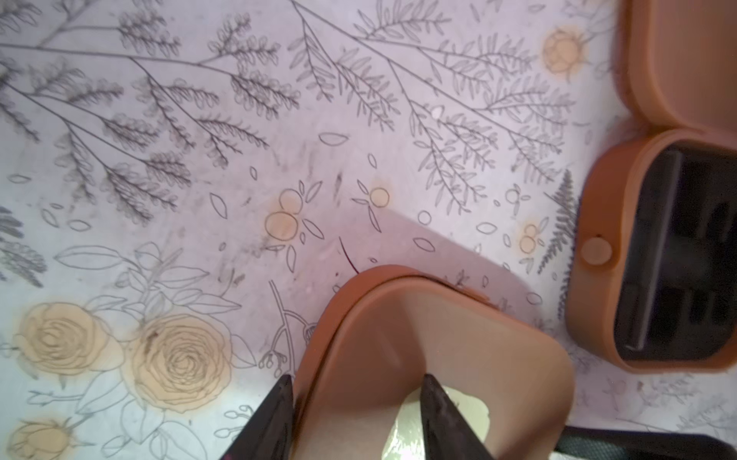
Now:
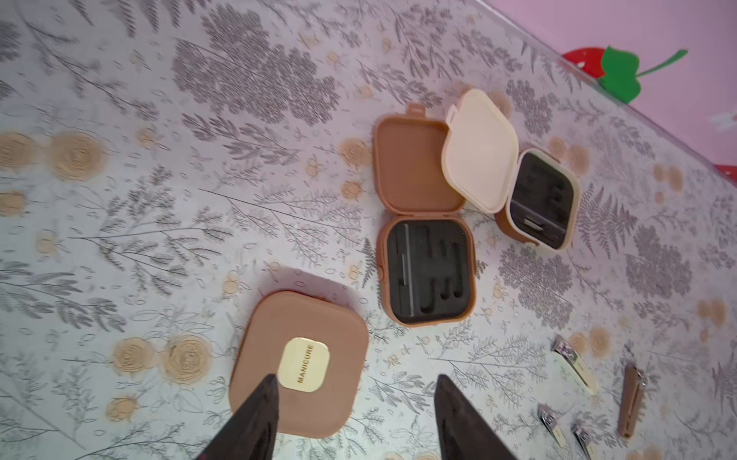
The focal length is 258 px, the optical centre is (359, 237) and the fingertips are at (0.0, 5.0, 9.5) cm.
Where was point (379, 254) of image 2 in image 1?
[603, 209]
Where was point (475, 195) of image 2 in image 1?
out of view
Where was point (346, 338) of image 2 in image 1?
[529, 391]
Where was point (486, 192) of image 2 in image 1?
out of view
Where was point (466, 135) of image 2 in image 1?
out of view
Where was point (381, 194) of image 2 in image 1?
[635, 79]
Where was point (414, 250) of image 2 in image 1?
[672, 215]
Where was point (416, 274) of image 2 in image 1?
[662, 265]
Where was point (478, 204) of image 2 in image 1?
out of view
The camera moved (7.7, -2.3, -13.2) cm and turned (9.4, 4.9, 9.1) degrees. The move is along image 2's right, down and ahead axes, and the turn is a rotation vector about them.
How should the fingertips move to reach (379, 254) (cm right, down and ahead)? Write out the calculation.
Match in image 1: (603, 209)
Lens distortion: small
With the camera's turn undone = (603, 209) rotated by (-9.4, -4.9, -9.1) degrees = (558, 218)
Parallax in x = 558 - 379 = 179 px
Pixels from centre = 558 - 359 = 199 px
Depth = (focal length × move right - pixels from centre × move ahead) / parallax = (258 × 7.7 - 199 × (-13.2)) / 179 = (1986.6 - (-2626.8)) / 179 = 4613.4 / 179 = 25.8 cm
Right of the camera ≈ 2.0 cm
Down from the camera ≈ 1.5 cm
From the fingertips = (right, down, depth) - fingertips = (2.0, 1.5, 25.8) - (0.0, 5.0, 9.5) = (2.0, -3.5, 16.3) cm
Between the fingers? no
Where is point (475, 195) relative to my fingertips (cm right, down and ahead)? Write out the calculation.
Match in image 1: out of view, so can't triangulate
Depth by eye ≈ 27.4 cm
Right of the camera ≈ 12.3 cm
Down from the camera ≈ -4.3 cm
From the fingertips = (right, down, depth) - fingertips = (12.3, -4.3, 27.4) - (0.0, 5.0, 9.5) = (12.3, -9.3, 17.9) cm
Between the fingers? no
